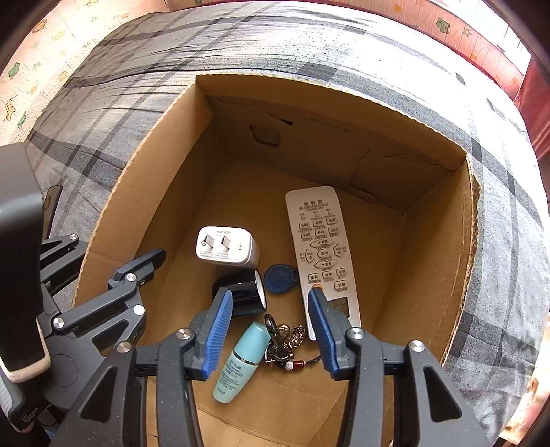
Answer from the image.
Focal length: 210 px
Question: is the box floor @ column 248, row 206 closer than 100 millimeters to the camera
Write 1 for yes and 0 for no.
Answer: 0

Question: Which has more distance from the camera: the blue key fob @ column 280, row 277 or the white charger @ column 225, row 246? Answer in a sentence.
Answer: The blue key fob is farther.

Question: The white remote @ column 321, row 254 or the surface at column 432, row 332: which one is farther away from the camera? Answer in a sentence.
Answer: I think the white remote @ column 321, row 254.

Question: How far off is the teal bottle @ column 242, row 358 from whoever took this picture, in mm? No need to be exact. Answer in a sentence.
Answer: It's about 154 millimeters away.

